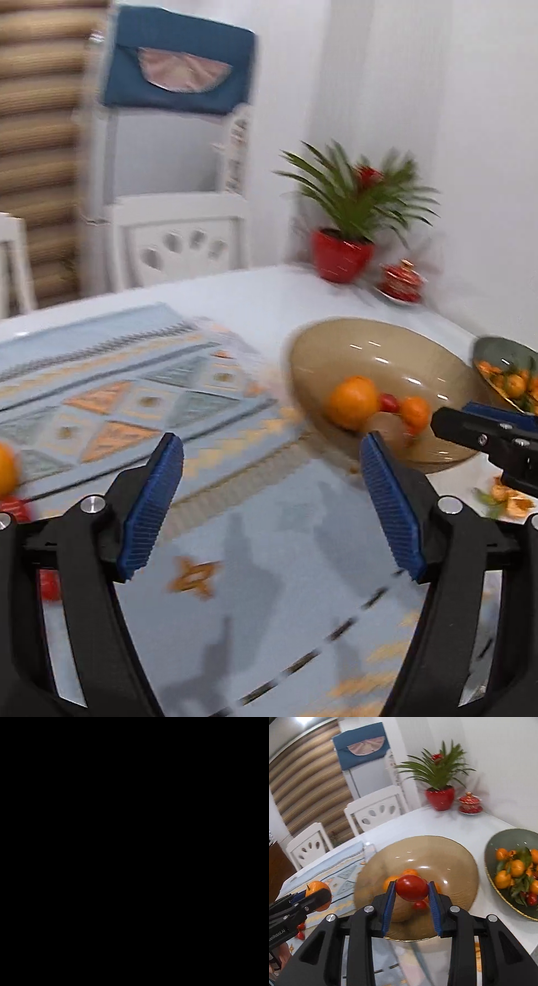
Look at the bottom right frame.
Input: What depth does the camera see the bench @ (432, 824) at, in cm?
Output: About 53.8 cm.
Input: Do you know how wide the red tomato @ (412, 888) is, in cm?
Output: About 3.0 cm.
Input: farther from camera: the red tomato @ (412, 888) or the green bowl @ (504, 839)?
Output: The green bowl.
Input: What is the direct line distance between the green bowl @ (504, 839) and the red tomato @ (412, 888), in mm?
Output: About 308 mm.
